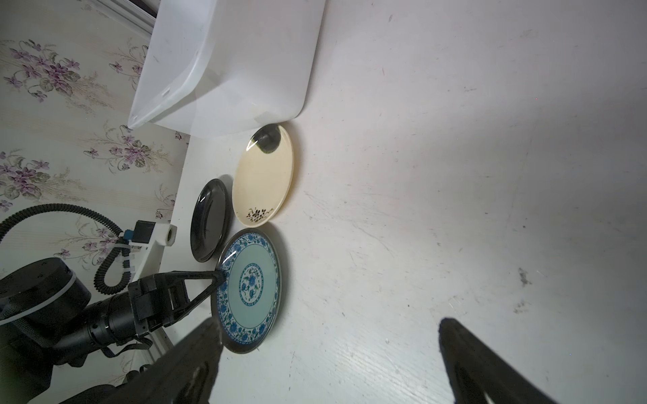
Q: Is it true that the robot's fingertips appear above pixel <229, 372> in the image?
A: yes
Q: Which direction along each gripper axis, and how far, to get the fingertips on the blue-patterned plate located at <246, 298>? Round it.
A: 11cm left, 18cm down, 17cm forward
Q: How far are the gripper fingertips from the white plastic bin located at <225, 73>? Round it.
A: 25cm
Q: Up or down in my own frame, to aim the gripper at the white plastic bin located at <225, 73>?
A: up
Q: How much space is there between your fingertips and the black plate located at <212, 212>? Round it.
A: 43cm
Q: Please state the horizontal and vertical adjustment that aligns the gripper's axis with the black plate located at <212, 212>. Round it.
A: 23cm left, 14cm down
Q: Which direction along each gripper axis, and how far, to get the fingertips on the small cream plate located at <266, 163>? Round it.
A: 9cm left, 3cm down, 29cm forward
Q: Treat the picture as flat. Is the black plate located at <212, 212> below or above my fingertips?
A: above
